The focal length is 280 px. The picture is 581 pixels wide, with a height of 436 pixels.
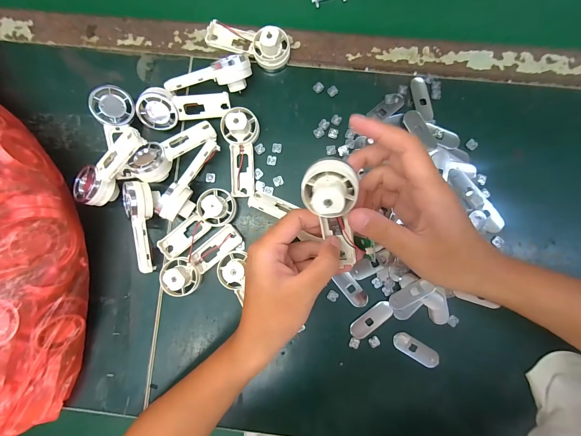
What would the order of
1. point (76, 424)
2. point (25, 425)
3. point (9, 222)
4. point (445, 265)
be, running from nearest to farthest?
1. point (445, 265)
2. point (9, 222)
3. point (25, 425)
4. point (76, 424)

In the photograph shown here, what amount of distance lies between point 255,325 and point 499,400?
27.3cm

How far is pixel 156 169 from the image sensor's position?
0.282m

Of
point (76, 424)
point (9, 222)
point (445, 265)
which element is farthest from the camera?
point (76, 424)

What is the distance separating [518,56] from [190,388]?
468mm

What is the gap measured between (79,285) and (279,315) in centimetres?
21.8

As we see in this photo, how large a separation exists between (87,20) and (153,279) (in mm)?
308

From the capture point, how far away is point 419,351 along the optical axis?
0.943ft

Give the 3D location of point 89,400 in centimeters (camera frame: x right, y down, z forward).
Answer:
(-21.3, 19.3, 29.1)

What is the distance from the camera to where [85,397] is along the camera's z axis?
291 millimetres

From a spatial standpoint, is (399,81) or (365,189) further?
(399,81)

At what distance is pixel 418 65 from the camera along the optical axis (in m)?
0.303

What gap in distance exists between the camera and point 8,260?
0.756 feet

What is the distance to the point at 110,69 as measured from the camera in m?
0.312

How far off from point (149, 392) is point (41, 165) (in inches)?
10.03

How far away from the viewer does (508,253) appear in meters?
0.291

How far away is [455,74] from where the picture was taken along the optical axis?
0.302 m

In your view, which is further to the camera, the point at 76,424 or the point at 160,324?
the point at 76,424

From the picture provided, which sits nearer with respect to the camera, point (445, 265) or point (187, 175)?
point (445, 265)

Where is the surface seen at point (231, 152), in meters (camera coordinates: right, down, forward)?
(-0.063, -0.071, 0.297)

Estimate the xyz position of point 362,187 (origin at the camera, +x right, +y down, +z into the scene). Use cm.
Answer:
(6.2, -2.6, 23.8)

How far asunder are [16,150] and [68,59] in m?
0.133

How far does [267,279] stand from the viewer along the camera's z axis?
20.6cm
